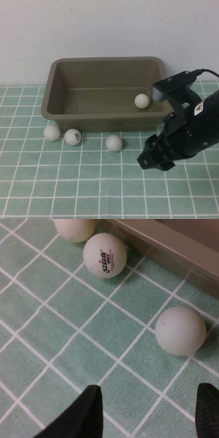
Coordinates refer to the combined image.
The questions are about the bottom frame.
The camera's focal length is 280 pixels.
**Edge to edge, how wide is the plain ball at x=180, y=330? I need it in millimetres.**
~39 millimetres.

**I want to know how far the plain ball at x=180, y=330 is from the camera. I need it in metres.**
~0.204 metres.

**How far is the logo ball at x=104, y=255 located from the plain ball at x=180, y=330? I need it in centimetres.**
~9.6 centimetres.

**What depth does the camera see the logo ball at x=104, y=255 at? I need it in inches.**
~9.4 inches.

